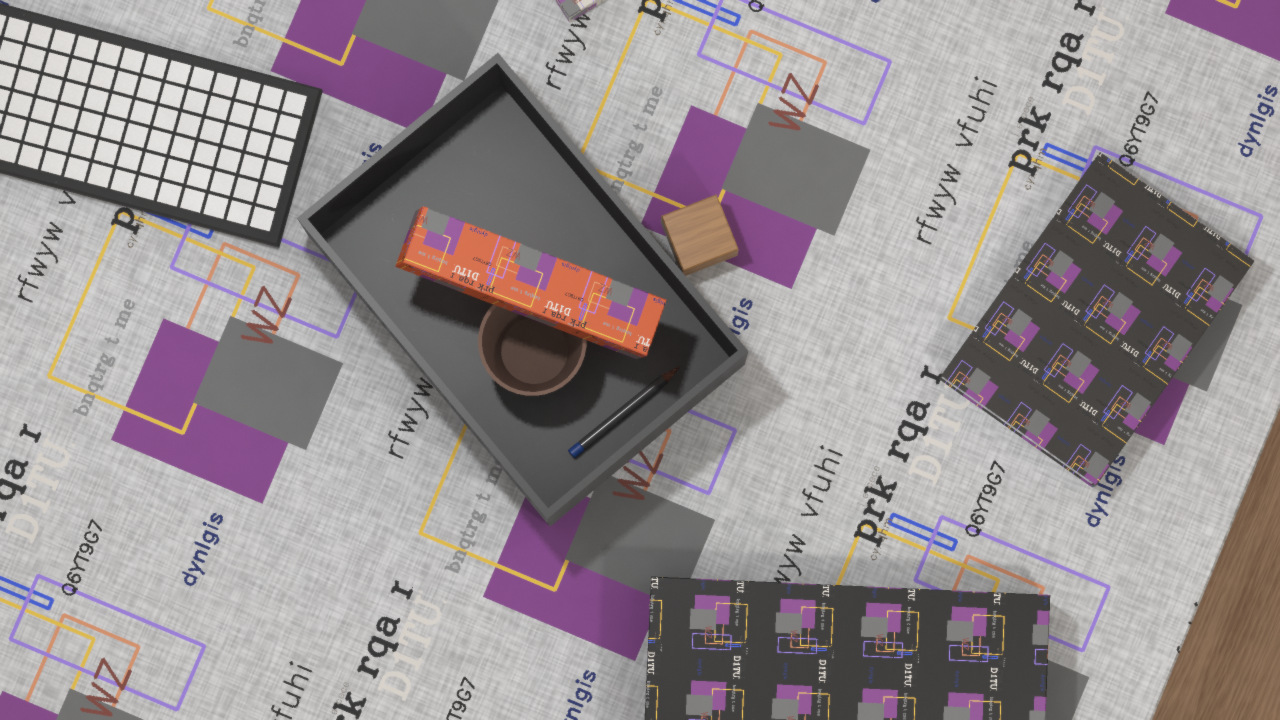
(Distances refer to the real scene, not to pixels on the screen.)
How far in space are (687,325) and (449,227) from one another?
0.242m

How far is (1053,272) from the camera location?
3.528m

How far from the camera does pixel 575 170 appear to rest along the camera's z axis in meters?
3.542

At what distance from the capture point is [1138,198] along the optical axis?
11.593 feet

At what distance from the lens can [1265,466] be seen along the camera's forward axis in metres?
4.478

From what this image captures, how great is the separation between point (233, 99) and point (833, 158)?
47.7 cm

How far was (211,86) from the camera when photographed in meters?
3.559

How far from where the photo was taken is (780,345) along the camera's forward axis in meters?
3.556

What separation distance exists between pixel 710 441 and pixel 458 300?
0.749 feet

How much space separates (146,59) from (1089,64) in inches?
29.45

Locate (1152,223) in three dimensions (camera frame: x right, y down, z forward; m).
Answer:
(0.402, -0.107, 3.532)

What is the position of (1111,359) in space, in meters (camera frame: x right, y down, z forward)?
(0.369, 0.000, 3.523)

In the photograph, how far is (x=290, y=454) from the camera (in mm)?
3548

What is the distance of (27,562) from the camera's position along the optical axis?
3.540m
